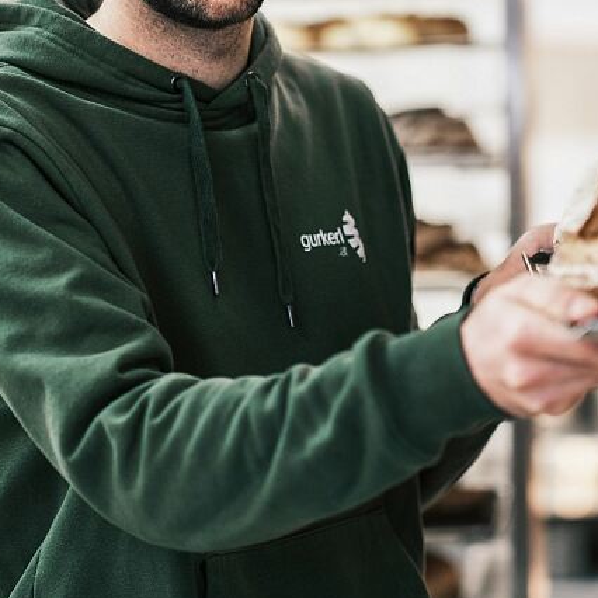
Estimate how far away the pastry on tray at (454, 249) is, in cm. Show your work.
Endpoints: (414, 251), (485, 262)
Actual size ≈ 15.3 cm
Size in pixels = √((485 - 414)² + (262 - 251)²) = 72 px
Focal length ≈ 1450 px
Distance from the camera = focal length × actual size / size in pixels = 1450 × 15.3 / 72 = 308.1 cm
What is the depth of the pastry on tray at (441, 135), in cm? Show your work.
Endpoints: (389, 116), (483, 154)
Actual size ≈ 21.6 cm
Size in pixels = √((483 - 389)² + (154 - 116)²) = 101 px
Distance from the camera = focal length × actual size / size in pixels = 1450 × 21.6 / 101 = 310.1 cm
